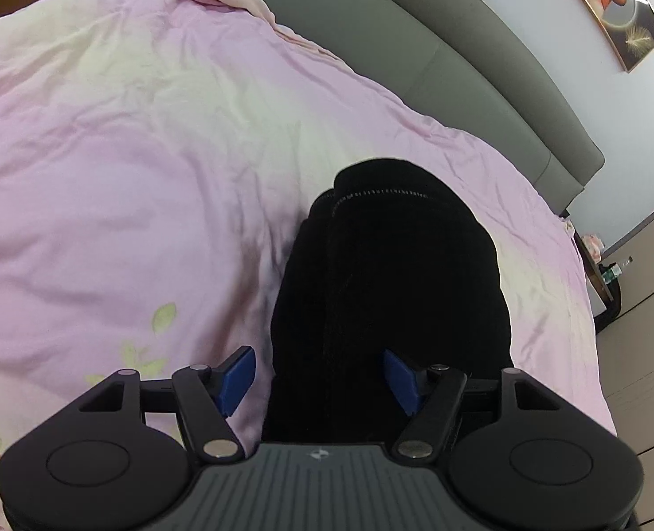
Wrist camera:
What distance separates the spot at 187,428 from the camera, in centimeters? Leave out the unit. 6.4
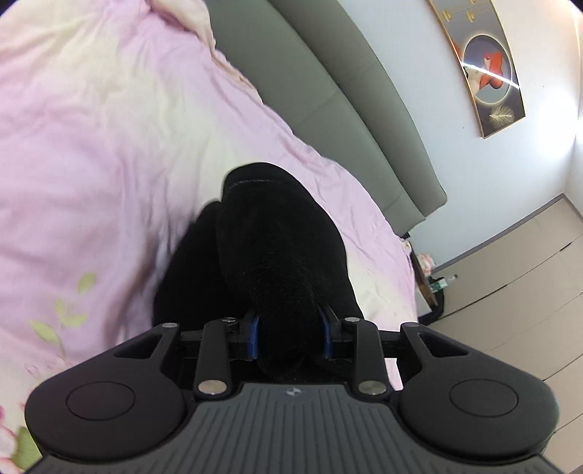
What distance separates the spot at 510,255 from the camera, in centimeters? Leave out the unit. 174.5
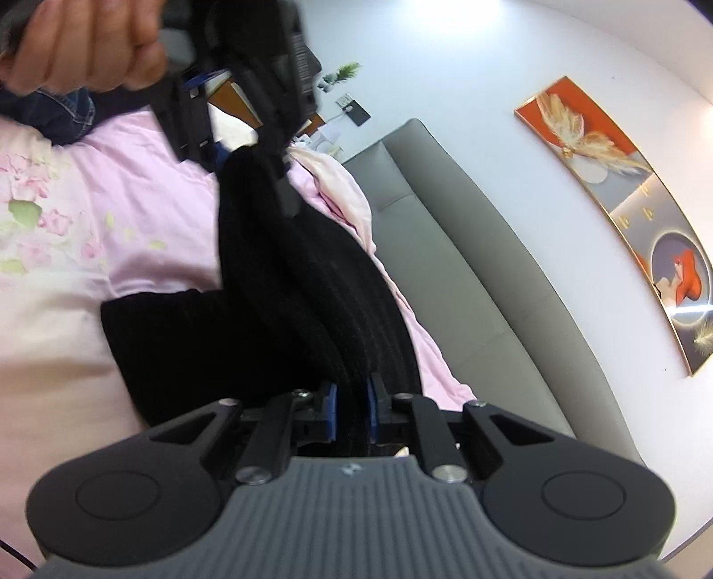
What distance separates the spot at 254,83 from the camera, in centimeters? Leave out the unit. 14.6
